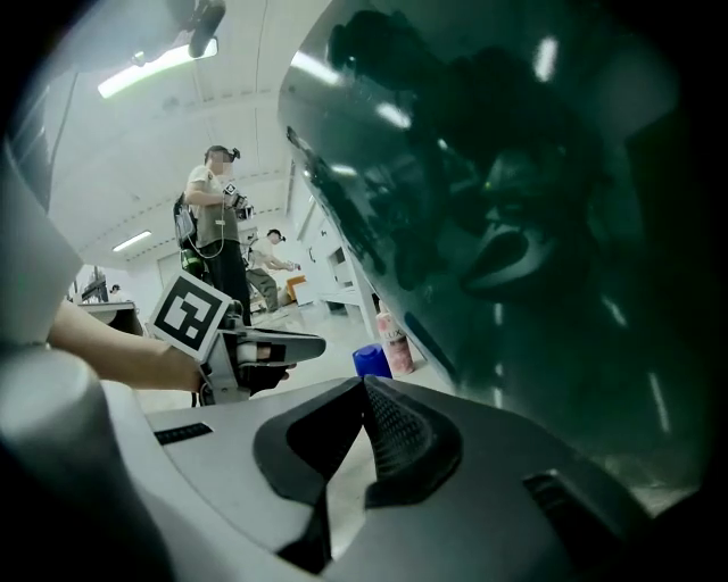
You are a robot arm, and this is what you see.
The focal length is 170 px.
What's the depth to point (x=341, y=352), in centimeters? 69 cm
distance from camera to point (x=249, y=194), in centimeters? 323 cm
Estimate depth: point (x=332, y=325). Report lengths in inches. 46 in
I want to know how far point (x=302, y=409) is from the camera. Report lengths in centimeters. 7 cm
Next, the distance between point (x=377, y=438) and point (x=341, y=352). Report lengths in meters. 0.64 m
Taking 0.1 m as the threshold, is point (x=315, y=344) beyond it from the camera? yes
